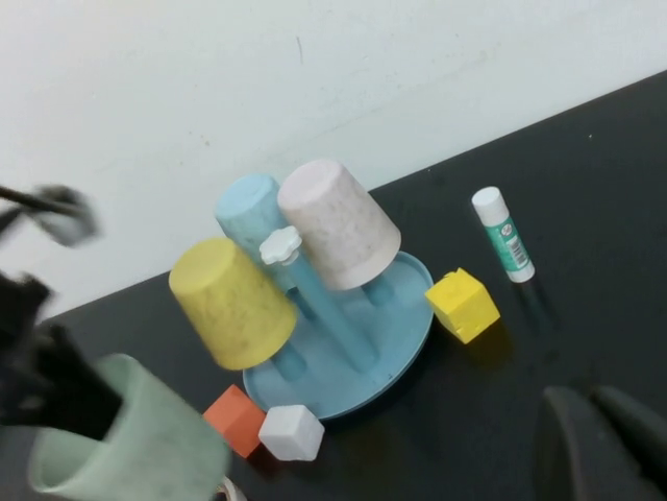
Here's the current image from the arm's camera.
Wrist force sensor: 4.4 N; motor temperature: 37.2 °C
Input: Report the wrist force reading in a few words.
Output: 4.4 N
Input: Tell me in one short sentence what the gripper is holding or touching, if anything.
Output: The gripper appears to be holding a pale green cup.
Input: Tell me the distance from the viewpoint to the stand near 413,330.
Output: 0.423 metres
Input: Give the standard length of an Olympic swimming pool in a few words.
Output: 50 metres
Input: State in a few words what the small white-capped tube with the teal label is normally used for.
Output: Gluing paper together
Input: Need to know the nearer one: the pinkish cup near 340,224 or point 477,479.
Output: point 477,479
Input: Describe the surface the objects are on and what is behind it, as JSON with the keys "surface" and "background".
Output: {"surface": "black tabletop", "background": "white wall"}
